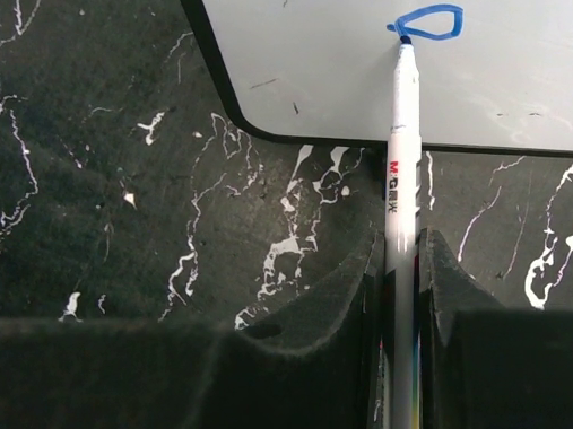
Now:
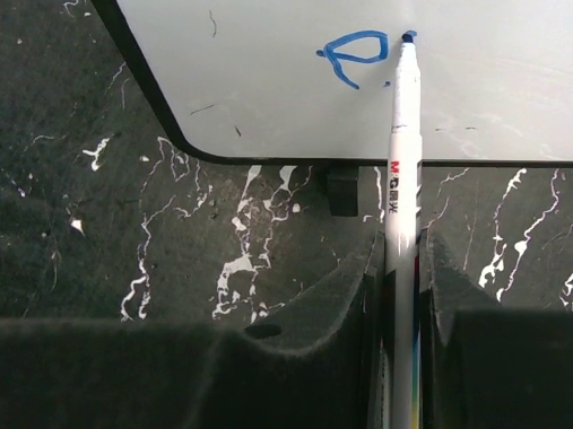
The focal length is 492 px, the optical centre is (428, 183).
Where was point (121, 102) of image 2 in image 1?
[177, 76]
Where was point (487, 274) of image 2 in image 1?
[536, 268]
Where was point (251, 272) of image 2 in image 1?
[297, 254]
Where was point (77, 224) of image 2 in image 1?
[130, 197]
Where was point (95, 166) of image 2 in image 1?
[149, 140]
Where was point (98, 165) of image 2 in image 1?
[152, 139]
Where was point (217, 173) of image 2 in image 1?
[268, 152]
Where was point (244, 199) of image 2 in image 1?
[294, 179]
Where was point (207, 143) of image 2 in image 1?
[261, 121]
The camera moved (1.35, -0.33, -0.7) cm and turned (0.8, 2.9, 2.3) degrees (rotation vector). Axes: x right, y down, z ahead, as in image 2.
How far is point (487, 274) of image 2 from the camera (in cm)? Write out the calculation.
Match in image 1: (536, 268)
Lens distortion: small
With the camera's turn undone = (536, 268) rotated by (-0.8, -2.9, -2.3) degrees = (514, 270)
Shift in x = 514 - 487 = 27 px
Pixels from centre = 514 - 428 = 86 px
Depth = (focal length × move right - pixels from centre × move ahead) / shift = (492 × 1.35 - 86 × (-0.7)) / 27 = (664.2 - (-60.2)) / 27 = 724.4 / 27 = 26.8 cm
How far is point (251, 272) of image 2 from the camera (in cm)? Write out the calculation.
Match in image 1: (297, 254)
Lens distortion: small
With the camera's turn undone = (297, 254) rotated by (-0.8, -2.9, -2.3) degrees = (273, 268)
Shift in x = 273 - 251 = 22 px
Pixels from centre = 273 - 428 = -155 px
Depth = (focal length × move right - pixels from centre × move ahead) / shift = (492 × 1.35 - (-155) × (-0.7)) / 22 = (664.2 - 108.5) / 22 = 555.7 / 22 = 25.3 cm
